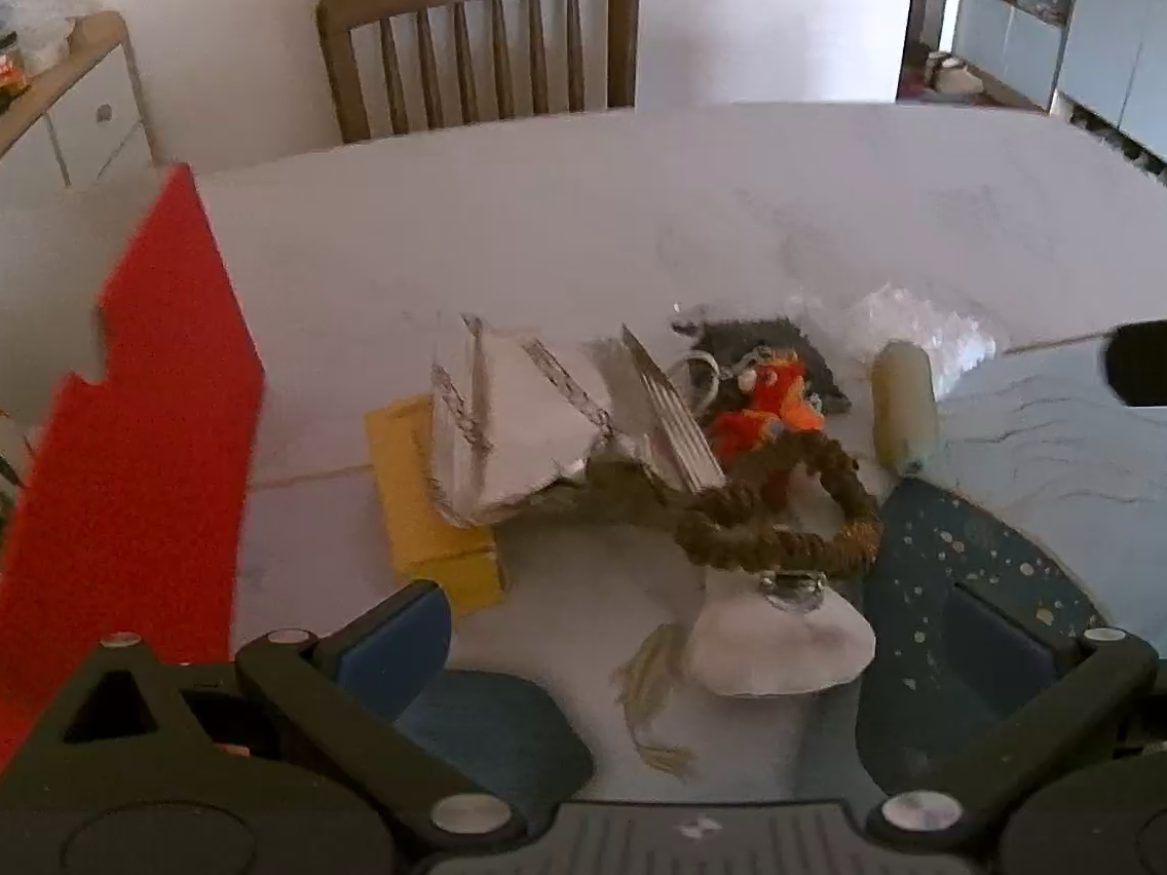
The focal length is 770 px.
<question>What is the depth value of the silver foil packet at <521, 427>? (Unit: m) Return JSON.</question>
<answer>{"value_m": 0.229}</answer>
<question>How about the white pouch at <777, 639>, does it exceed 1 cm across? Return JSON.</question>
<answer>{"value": true}</answer>
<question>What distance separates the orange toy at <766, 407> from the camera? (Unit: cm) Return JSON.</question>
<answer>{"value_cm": 27.5}</answer>
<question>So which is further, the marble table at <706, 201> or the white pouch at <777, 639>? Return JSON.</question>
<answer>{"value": "marble table"}</answer>
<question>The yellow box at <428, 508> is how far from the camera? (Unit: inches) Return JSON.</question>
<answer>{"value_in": 8.5}</answer>
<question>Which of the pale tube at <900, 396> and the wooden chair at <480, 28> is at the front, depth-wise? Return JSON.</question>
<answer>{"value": "pale tube"}</answer>
